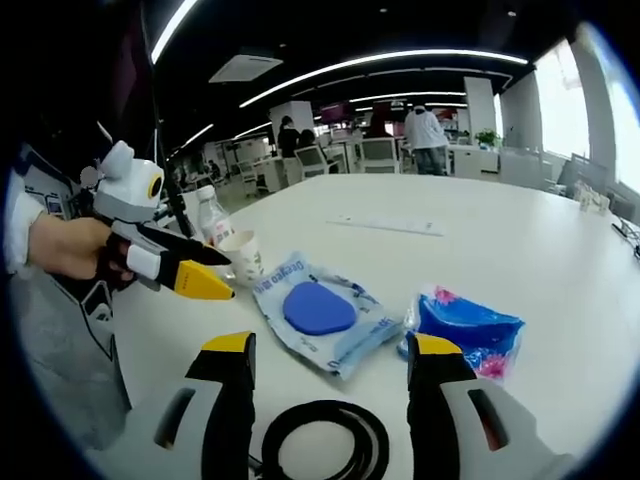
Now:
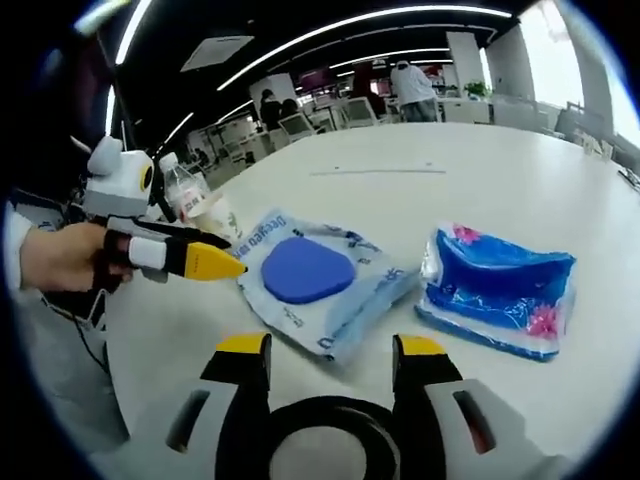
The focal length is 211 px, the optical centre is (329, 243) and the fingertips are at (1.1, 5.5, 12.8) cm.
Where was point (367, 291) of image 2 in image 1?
[365, 332]
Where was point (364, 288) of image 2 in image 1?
[362, 330]
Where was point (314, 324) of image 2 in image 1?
[325, 351]
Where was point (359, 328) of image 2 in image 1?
[358, 357]
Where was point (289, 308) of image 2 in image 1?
[305, 337]
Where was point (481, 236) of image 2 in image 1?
[456, 298]
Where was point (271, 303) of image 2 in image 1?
[291, 332]
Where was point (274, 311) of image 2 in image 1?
[293, 338]
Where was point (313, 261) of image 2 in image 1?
[324, 304]
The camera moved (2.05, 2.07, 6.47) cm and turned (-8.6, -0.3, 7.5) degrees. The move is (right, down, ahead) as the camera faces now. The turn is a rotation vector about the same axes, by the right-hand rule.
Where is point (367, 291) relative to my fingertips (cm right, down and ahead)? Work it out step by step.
Same point in image 1: (365, 332)
Lens distortion: small
Without the rotation = (365, 332) rotated by (8.6, 0.3, -7.5) degrees = (373, 292)
Disparity in x = 373 - 367 = 6 px, too small to triangulate
Estimated depth: about 16.5 cm
Right of the camera = (x - centre x) * depth / focal length = (367 - 329) * 16.5 / 211 = 3.0 cm
Down from the camera = (y - centre y) * depth / focal length = (291 - 243) * 16.5 / 211 = 3.8 cm
Offset = (right, down, depth) - fingertips = (3.0, 3.8, 16.5) - (1.1, 5.5, 12.8) = (1.9, -1.7, 3.7) cm
Between the fingers? no
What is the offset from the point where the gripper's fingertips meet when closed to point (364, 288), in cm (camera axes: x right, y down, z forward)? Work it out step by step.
Same point in image 1: (362, 330)
Lens distortion: small
Without the rotation = (362, 330) rotated by (8.6, 0.3, -7.5) degrees = (370, 290)
Disparity in x = 370 - 364 = 6 px, too small to triangulate
Estimated depth: about 16.8 cm
Right of the camera = (x - centre x) * depth / focal length = (364 - 329) * 16.8 / 211 = 2.8 cm
Down from the camera = (y - centre y) * depth / focal length = (288 - 243) * 16.8 / 211 = 3.6 cm
Offset = (right, down, depth) - fingertips = (2.8, 3.6, 16.8) - (1.1, 5.5, 12.8) = (1.7, -1.9, 4.0) cm
Between the fingers? no
